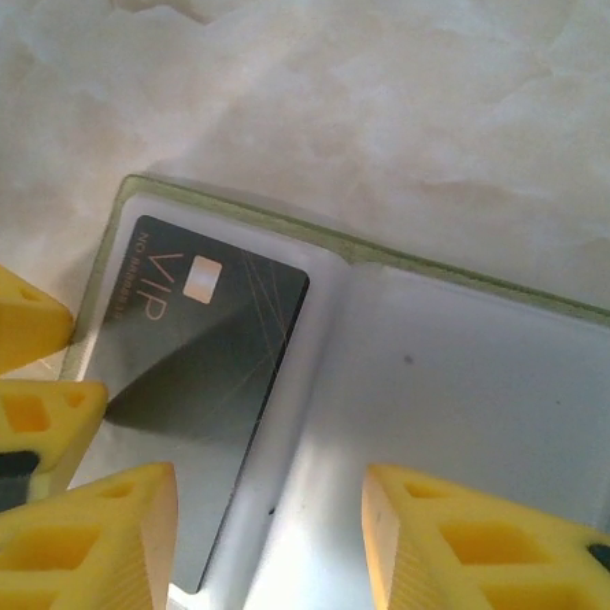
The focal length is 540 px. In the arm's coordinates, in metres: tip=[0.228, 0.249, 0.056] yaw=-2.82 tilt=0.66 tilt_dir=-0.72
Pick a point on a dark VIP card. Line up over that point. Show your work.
Dark VIP card: at (202, 314)
Spot straight below the gripper: (324, 452)
Gap right in the picture ≈ -0.032 m
Gap up in the picture ≈ 0.033 m
Picture right, in the arm's axes = (cos(yaw), sin(yaw)) = (cos(-2.82), sin(-2.82)) = (-0.949, -0.316)
Picture up, in the arm's axes = (-sin(yaw), cos(yaw)) = (0.316, -0.949)
Move = gap right × picture right + gap up × picture up = -0.032 × (-0.949, -0.316) + 0.033 × (0.316, -0.949) = (0.041, -0.021) m
Target = tip + move = (0.228, 0.249) + (0.041, -0.021) = (0.269, 0.228) m
Distance to move = √(0.041² + (-0.021)²) = 0.046 m
Lined up before moving (within 0.02 m)? 0.046 ≥ 0.02, so no
